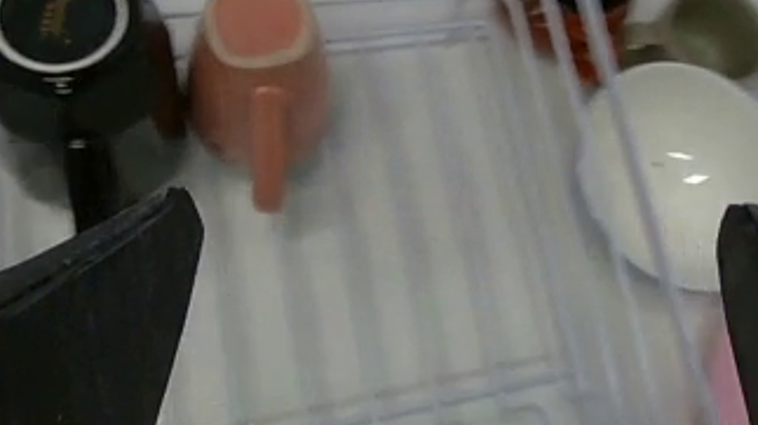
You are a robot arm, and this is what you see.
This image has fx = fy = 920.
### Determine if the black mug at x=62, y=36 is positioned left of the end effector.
Yes

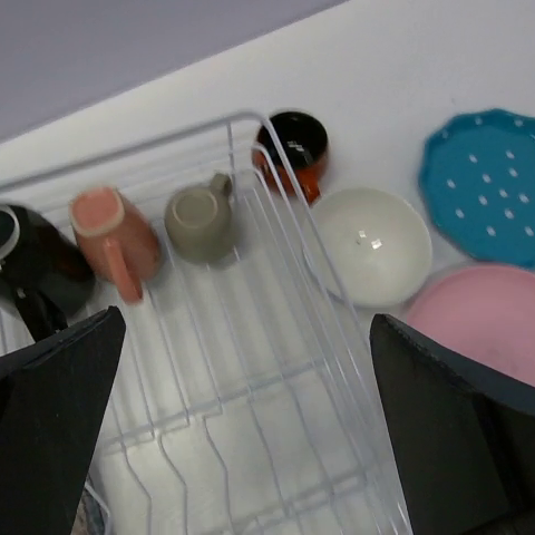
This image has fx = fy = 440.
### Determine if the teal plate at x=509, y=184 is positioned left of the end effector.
No

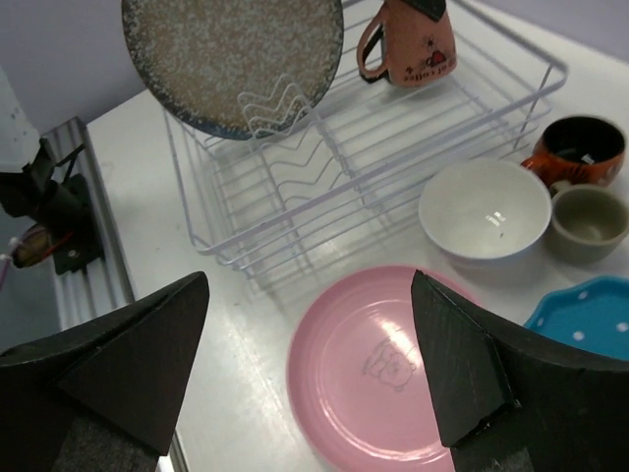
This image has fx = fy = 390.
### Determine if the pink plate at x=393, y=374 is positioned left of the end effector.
No

